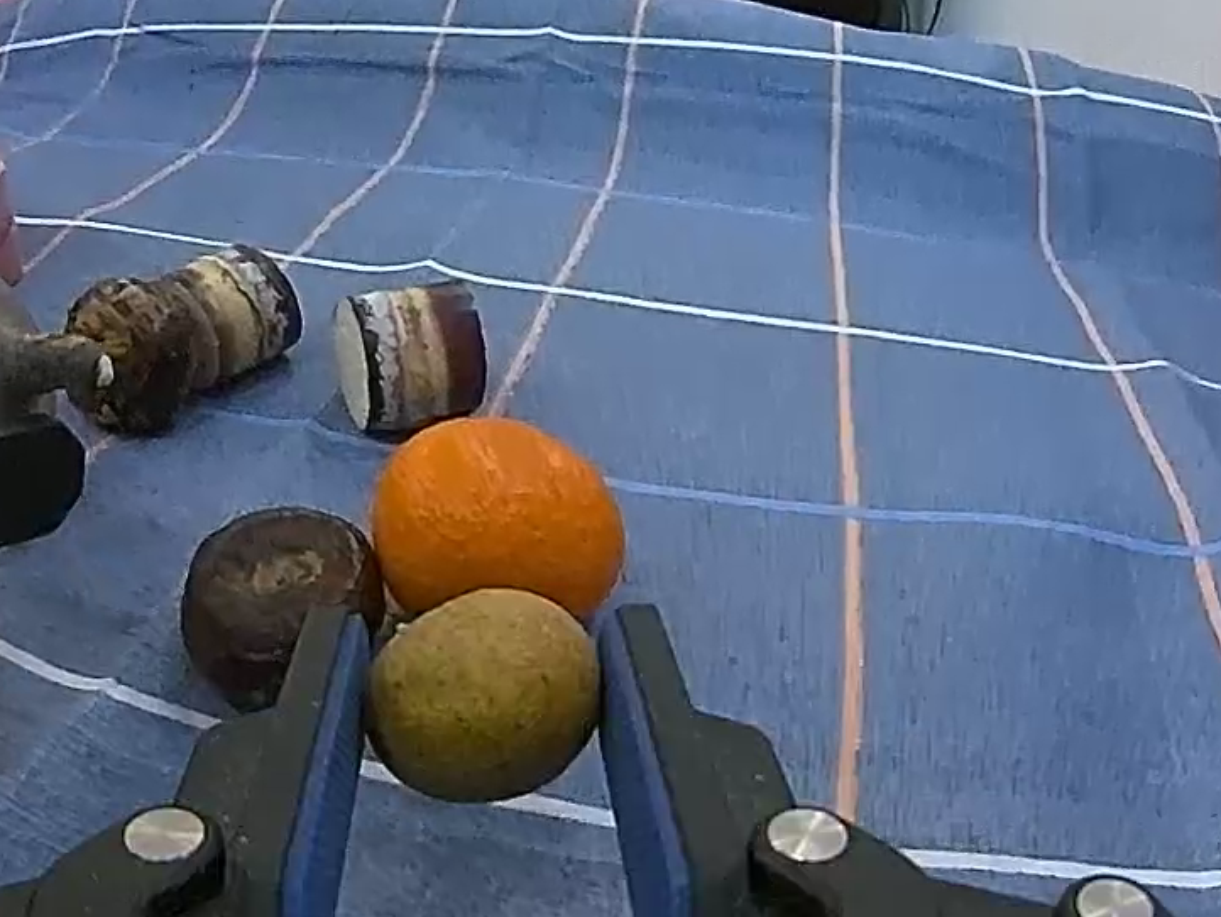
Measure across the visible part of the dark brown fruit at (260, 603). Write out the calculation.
Physical span ≈ 3.7 cm
Edges: (189, 655), (361, 532)
Span in pixels = √((361 − 189)² + (655 − 532)²) = 211 px
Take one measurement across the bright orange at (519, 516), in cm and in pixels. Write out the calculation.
Physical span ≈ 4.4 cm
Edges: (371, 514), (619, 519)
Span in pixels = √((619 − 371)² + (519 − 514)²) = 248 px
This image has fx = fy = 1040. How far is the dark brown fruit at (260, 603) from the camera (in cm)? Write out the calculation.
Depth = focal length × physical span / span in pixels = 1040 × 3.7 / 211 = 18.2 cm
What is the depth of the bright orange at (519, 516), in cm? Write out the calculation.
Depth = focal length × physical span / span in pixels = 1040 × 4.4 / 248 = 18.5 cm
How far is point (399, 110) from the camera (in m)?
0.45
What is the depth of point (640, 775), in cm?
8.6
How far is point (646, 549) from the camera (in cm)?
21.4
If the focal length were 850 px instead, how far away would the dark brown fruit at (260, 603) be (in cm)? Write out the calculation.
Depth = focal length × physical span / span in pixels = 850 × 3.7 / 211 = 14.9 cm
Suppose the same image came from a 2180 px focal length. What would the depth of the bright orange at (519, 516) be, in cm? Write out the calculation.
Depth = focal length × physical span / span in pixels = 2180 × 4.4 / 248 = 38.7 cm
